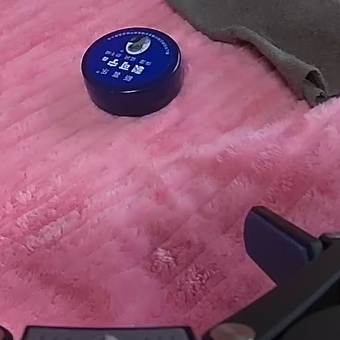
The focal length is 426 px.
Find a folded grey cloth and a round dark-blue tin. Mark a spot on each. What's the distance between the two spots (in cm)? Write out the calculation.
Folded grey cloth: pixel (281, 13), depth ≈ 28.2 cm
Round dark-blue tin: pixel (132, 71), depth ≈ 26.8 cm
Offset across the image ≈ 11.8 cm
Depth offset = 28.2 - 26.8 = 1.4 cm
Total distance = √(offset across the image² + depth offset²) = √(11.8² + 1.4²) = 11.9 cm
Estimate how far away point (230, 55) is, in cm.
29.3
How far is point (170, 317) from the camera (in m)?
0.169
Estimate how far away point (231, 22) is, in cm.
30.2
